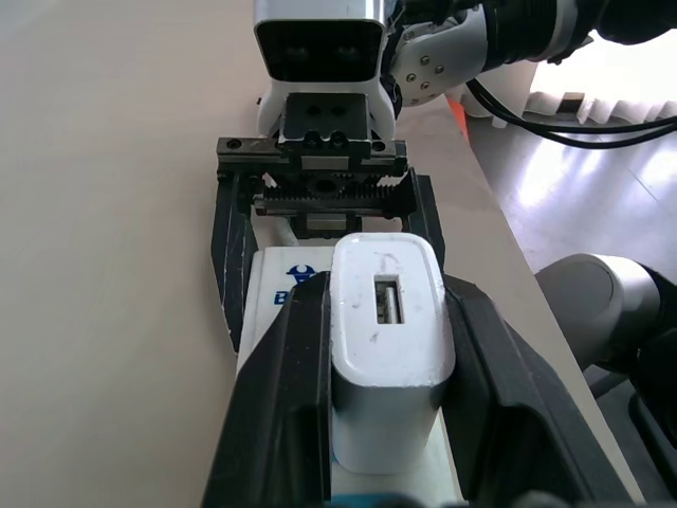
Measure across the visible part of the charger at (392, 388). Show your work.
Physical span ≈ 5.3 cm
Opposite edges: (392, 233), (392, 474)
Span in pixels = 474 - 233 = 241 px
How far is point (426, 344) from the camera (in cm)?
7.5
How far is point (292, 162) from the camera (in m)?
0.162
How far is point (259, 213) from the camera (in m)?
0.177
